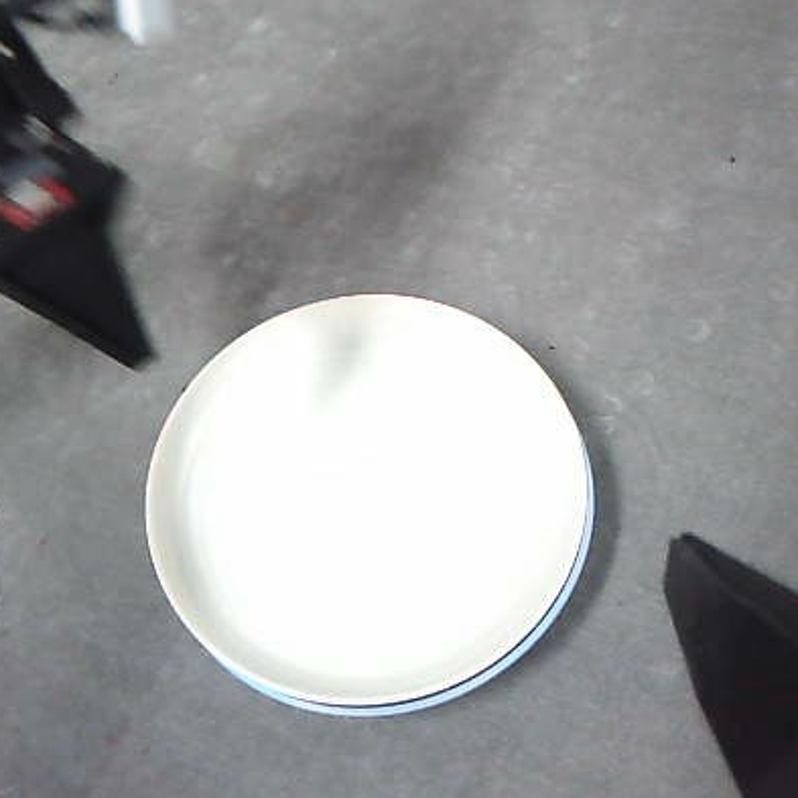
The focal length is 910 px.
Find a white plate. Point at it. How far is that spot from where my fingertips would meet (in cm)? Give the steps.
Where the fingertips would meet: at (336, 566), depth ≈ 12.3 cm
White plate: at (370, 494), depth ≈ 44.4 cm
Forward = object depth - fingertip depth = 44.4 - 12.3 = 32.1 cm
Right of the fingertips ≈ 1.9 cm
Down from the fingertips ≈ 4.2 cm
Distance = √(forward² + right² + down²) = √(32.1² + 1.9² + 4.2²) = 32.4 cm
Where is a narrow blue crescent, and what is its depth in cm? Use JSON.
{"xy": [581, 561], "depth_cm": 38.7}
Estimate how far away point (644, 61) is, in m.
0.59
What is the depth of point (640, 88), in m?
0.58
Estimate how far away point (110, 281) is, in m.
0.35
